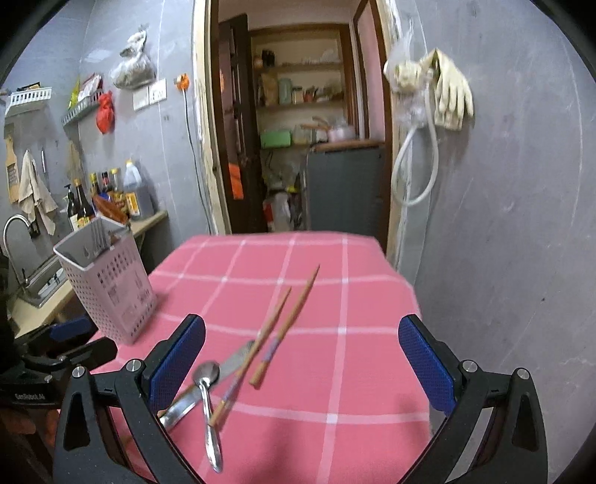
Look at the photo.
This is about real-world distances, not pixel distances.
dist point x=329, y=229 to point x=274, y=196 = 75.3 centimetres.
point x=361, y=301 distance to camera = 30.0 centimetres.
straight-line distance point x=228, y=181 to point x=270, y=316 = 77.2 centimetres.
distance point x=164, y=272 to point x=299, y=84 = 202.8 centimetres.
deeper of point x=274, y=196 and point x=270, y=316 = Point x=274, y=196.
